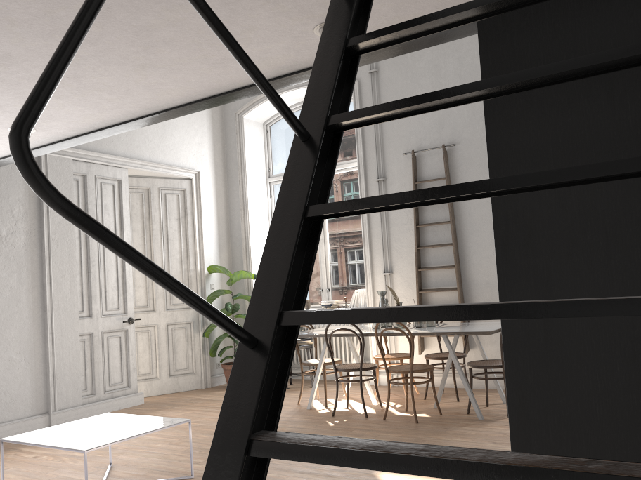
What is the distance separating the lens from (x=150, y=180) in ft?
26.5

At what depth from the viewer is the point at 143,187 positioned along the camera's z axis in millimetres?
8030

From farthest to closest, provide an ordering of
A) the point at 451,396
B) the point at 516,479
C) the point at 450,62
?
the point at 450,62 > the point at 451,396 > the point at 516,479

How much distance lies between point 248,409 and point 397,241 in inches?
257

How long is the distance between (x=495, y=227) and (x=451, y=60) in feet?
19.7

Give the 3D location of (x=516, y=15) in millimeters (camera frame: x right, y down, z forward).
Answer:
(527, -605, 1690)

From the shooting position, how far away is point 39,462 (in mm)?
4839

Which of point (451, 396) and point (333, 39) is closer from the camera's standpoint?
point (333, 39)

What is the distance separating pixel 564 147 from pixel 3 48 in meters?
2.62

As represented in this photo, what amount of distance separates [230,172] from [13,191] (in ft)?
10.9

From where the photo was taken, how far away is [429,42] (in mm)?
3211

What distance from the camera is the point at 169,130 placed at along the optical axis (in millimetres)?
8141

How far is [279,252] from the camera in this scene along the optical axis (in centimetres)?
127

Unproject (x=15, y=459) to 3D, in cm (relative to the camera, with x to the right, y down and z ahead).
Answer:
(-248, 178, 500)

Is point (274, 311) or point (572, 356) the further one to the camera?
point (572, 356)

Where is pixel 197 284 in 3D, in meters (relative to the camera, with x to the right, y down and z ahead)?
(-1.65, 0.60, 8.30)

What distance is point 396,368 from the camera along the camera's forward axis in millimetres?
5708

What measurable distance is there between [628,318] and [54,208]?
4.34ft

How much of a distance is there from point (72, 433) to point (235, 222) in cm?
517

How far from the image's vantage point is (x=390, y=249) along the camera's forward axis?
24.9 ft

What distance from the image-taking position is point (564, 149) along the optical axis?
1.61 meters

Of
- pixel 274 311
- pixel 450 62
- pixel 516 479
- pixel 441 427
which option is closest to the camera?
pixel 516 479

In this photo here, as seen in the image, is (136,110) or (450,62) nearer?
(136,110)
